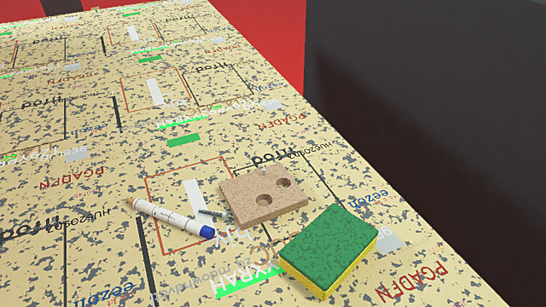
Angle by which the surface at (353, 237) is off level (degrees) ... 0 degrees
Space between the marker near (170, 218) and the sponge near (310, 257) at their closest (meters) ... 0.079 m
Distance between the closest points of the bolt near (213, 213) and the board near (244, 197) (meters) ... 0.005 m
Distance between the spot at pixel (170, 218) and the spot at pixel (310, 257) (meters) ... 0.163 m
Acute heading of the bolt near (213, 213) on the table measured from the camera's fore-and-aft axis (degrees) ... 74 degrees
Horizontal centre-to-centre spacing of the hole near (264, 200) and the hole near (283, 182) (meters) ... 0.036 m
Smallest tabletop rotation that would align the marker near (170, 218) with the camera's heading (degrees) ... 63 degrees
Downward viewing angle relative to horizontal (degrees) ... 39 degrees
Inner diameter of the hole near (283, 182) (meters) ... 0.019 m
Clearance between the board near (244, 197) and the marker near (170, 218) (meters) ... 0.027 m
